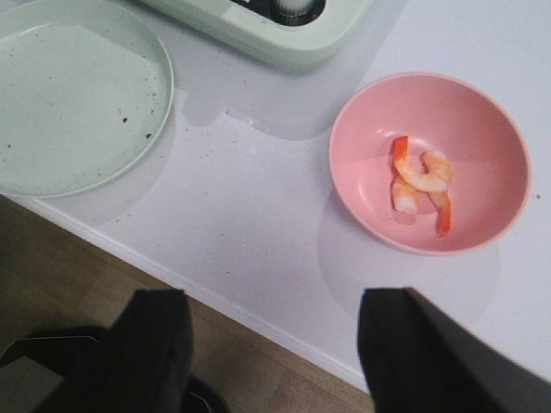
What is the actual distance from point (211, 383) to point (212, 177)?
2.732 feet

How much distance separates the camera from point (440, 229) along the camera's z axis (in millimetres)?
343

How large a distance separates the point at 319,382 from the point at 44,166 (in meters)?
0.884

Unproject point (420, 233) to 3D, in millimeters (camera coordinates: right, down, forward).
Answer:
(108, 20, 343)

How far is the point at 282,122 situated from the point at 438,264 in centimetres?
16.6

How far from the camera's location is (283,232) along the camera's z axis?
13.85 inches

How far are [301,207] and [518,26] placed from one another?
26.9 centimetres

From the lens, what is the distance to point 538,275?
34.8 cm

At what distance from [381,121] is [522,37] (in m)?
0.180

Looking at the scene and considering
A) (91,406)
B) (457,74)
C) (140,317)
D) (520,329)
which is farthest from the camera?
(457,74)

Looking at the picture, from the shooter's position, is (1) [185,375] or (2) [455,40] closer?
(1) [185,375]

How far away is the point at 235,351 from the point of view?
108.9cm

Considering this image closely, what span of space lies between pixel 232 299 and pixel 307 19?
0.215 m

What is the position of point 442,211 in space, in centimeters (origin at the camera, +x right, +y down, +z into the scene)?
(12.6, 0.3, 34.8)

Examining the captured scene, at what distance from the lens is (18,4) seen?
0.411m

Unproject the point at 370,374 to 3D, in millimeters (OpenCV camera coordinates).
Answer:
(21, 38, 104)

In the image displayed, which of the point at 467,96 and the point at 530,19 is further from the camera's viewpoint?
the point at 530,19

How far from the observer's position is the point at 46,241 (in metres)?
1.090

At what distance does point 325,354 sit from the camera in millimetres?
325

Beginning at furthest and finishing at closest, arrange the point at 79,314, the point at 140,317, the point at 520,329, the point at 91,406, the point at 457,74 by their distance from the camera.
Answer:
1. the point at 79,314
2. the point at 457,74
3. the point at 520,329
4. the point at 140,317
5. the point at 91,406

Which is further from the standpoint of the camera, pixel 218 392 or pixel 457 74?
pixel 218 392

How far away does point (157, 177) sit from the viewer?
0.360 m

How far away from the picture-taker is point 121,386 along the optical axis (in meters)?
0.077
